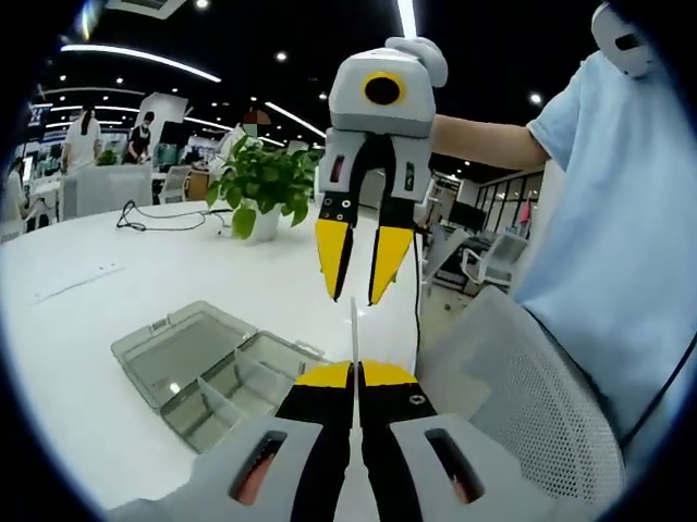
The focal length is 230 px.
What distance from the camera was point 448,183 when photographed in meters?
5.504

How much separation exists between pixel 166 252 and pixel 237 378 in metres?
0.417

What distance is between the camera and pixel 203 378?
0.155 m

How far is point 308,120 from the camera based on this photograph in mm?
4752

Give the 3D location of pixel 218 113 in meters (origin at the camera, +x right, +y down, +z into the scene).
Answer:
(-3.252, -3.506, 3.951)

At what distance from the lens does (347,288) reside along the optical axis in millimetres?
518

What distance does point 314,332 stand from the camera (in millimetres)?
338

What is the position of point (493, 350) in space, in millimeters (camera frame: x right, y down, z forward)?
(171, 112, 228)

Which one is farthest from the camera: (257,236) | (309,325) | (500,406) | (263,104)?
(263,104)

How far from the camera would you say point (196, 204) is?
915 millimetres

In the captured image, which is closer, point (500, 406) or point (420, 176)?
point (420, 176)

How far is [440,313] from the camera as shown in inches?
85.27

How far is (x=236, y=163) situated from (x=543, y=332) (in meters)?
0.772

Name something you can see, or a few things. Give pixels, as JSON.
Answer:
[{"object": "divider", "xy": [353, 333]}]

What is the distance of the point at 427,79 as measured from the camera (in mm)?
108

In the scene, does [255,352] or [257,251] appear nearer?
[255,352]

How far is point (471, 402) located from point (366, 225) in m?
1.310

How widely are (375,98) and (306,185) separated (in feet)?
1.813
